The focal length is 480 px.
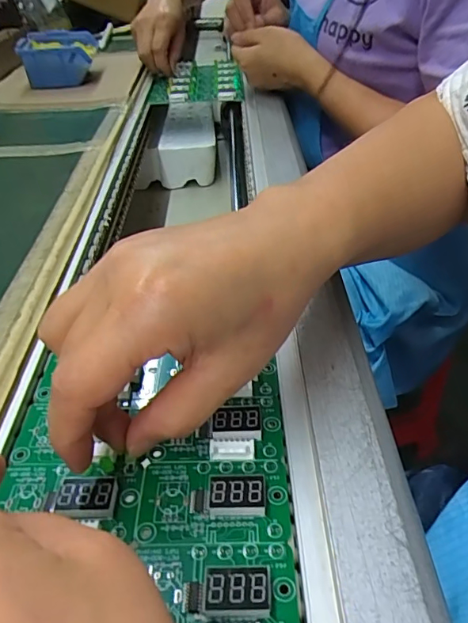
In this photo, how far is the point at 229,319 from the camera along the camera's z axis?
0.177 m

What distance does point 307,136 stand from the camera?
629 mm

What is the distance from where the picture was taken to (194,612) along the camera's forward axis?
0.563 ft

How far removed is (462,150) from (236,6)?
442mm

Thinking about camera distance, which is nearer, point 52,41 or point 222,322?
point 222,322

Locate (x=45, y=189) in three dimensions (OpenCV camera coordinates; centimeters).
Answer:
(-16.7, -10.8, 43.0)

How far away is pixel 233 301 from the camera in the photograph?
0.176m

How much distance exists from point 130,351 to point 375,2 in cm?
49.0

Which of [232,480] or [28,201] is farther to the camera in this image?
[28,201]

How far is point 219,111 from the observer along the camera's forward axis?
0.858 meters

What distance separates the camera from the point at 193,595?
0.175 metres

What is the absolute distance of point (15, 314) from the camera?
0.281 metres

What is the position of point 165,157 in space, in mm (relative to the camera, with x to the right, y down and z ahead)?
(-93, -212, 663)

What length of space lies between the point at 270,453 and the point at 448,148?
21.1 centimetres

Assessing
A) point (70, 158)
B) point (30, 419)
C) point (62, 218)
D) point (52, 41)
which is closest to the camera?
point (30, 419)

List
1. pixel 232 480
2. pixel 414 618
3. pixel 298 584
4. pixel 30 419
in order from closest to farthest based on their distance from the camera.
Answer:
1. pixel 414 618
2. pixel 298 584
3. pixel 232 480
4. pixel 30 419

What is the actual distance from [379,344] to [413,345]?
10.7cm

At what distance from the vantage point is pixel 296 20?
56.8cm

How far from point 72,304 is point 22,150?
0.379m

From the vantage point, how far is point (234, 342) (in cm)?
18.3

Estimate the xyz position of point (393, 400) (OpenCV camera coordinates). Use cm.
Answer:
(22.4, 12.5, 67.0)

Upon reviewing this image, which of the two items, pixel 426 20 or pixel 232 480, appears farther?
pixel 426 20

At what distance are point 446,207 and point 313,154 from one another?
1.232ft
